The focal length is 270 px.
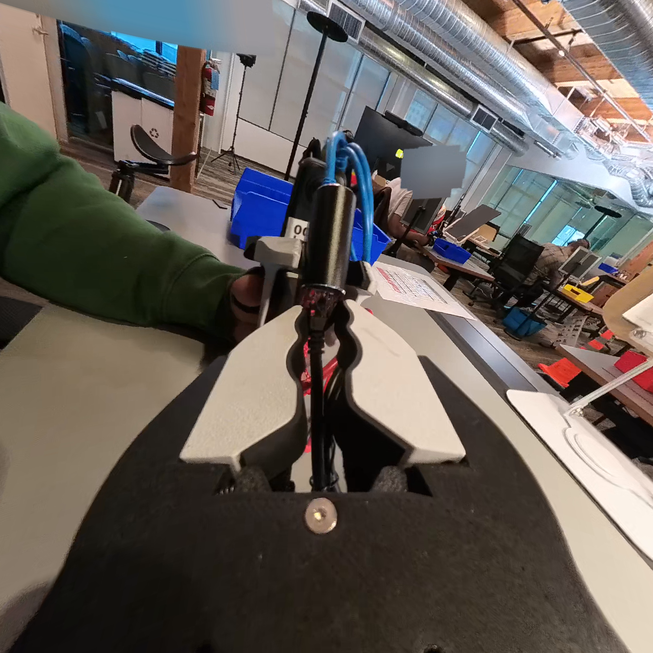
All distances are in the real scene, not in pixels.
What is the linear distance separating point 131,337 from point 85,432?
0.318 feet

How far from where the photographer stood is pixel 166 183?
3.22 m

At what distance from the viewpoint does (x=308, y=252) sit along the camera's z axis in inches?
5.30

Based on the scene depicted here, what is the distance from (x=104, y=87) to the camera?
3.26 meters

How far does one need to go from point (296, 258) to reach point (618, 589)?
38.9 centimetres

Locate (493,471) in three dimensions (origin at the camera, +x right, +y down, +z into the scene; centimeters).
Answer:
(3.7, 3.2, 6.1)

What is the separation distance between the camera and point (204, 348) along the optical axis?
27.7 centimetres

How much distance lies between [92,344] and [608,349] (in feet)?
21.99

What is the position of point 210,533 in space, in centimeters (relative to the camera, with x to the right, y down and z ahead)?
(-2.0, 3.6, 4.7)

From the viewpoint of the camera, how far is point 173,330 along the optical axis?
0.28 m

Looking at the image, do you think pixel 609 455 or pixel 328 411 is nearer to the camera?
pixel 328 411

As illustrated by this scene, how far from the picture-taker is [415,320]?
21.07 inches

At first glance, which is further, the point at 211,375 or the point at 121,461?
the point at 211,375

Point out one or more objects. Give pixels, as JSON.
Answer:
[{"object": "black cord", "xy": [318, 388]}]

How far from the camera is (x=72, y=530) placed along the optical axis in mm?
144

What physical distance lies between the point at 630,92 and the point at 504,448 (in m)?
6.54

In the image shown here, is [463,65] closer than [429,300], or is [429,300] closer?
[429,300]

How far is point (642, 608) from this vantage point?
0.763ft
